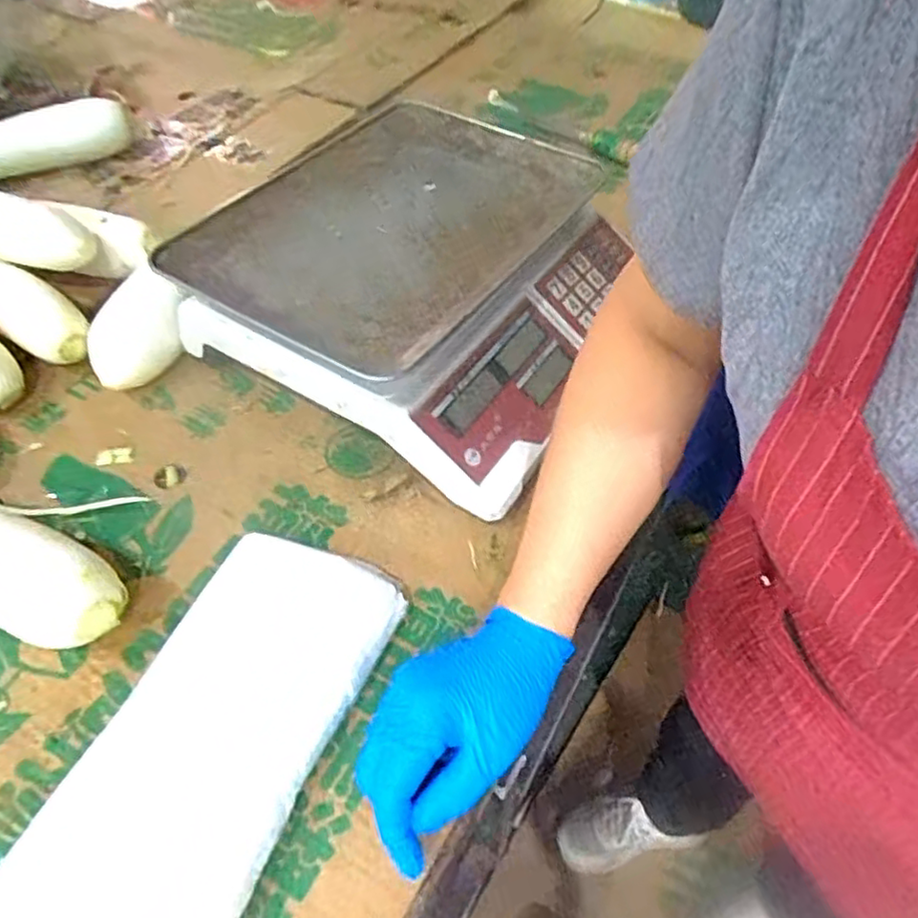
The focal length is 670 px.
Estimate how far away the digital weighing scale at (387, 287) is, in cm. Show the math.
Edge pixels: (160, 244), (539, 463)
Actual size ≈ 38.1 cm
Size in pixels = √((539 − 160)² + (463 − 244)²) = 438 px
Distance from the camera = focal length × actual size / size in pixels = 670 × 38.1 / 438 = 58.3 cm
